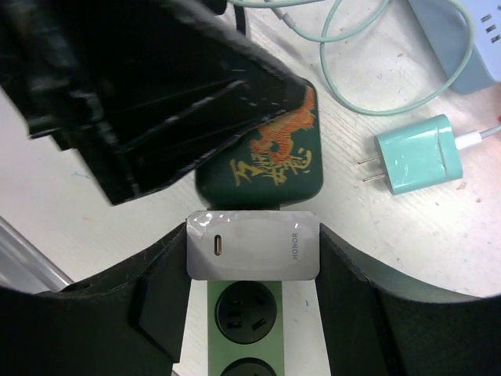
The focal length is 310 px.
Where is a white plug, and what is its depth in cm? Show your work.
Pixel: (239, 244)
Opposite edges: (187, 245), (318, 245)
Size in the image = 318 - 187 = 131 px
Actual size ~ 5.4 cm
Distance = focal length * actual size / size in the image = 310 * 5.4 / 131 = 12.8 cm
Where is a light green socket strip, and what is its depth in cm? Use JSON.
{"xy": [225, 352], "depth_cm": 17.4}
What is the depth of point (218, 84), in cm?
10.1
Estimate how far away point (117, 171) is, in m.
0.092
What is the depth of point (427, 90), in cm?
21.1
